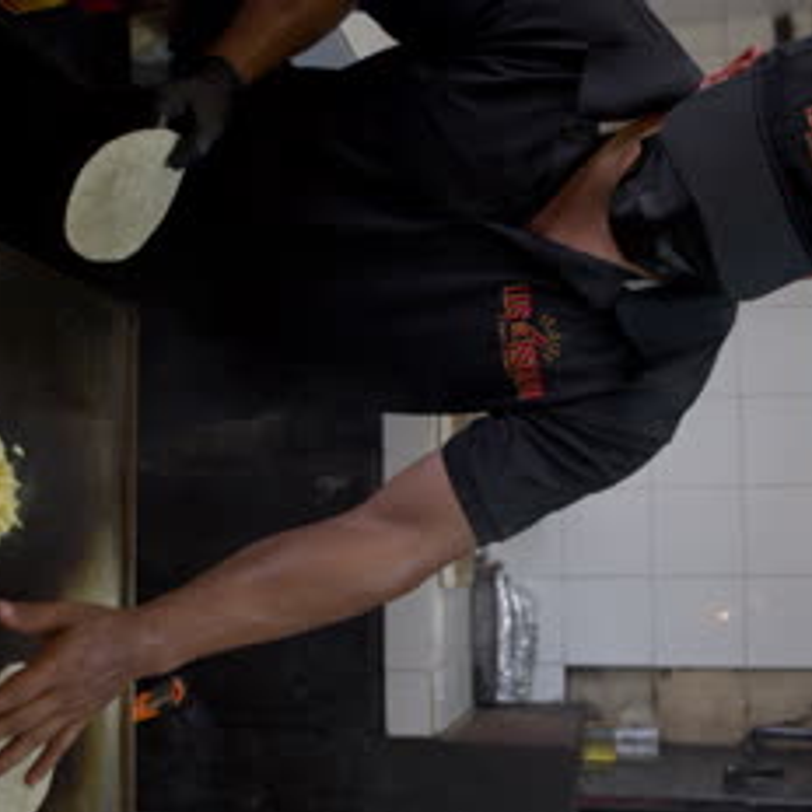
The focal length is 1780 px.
Prompt: How much more remote from the camera is the point at (225, 736) than the point at (666, 390)?
Response: 60cm.

Prompt: Let me know whether the black glove is farther from the camera than 90cm. Yes or no?
Response: Yes.

Prompt: Estimate the distance from the camera to the point at (75, 656).
Response: 157cm.

Prompt: distance between the black glove at pixel (197, 110) and the point at (75, 656)?
Response: 50cm.

Prompt: Please tell me the depth of the point at (61, 540) as seen from the camera.
Response: 169cm.

Prompt: What distance is there between the point at (61, 540) and the point at (225, 736)?
Response: 72cm.

